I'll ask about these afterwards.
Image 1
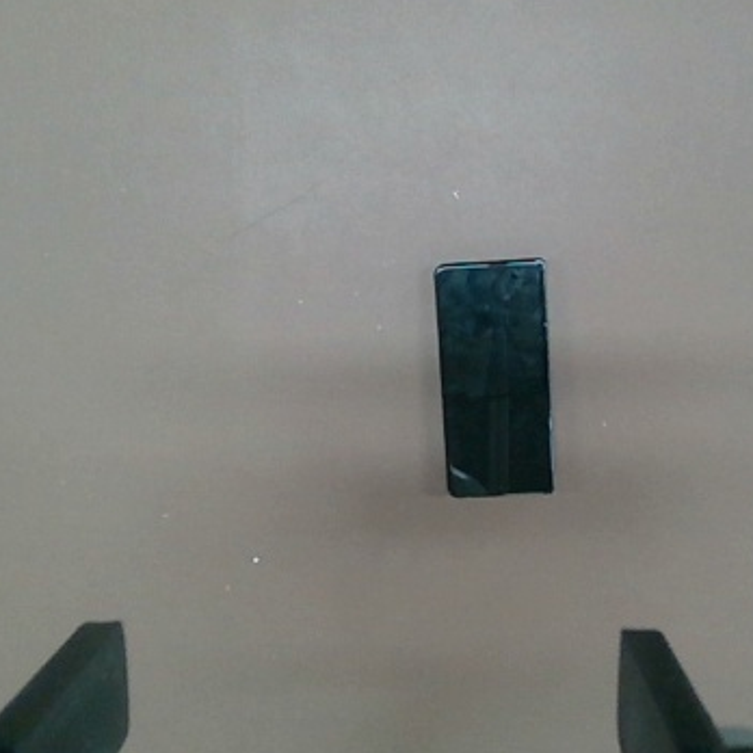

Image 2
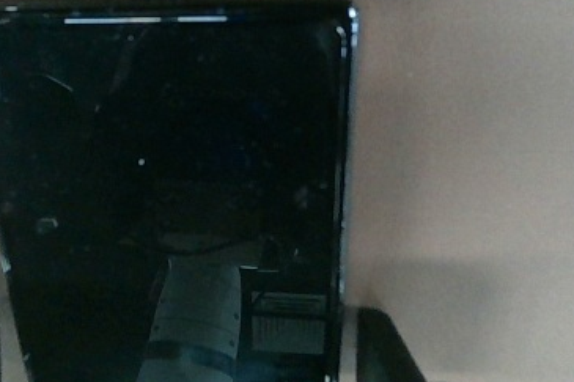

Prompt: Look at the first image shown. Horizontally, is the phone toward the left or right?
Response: right

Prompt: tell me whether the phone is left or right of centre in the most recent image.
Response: left

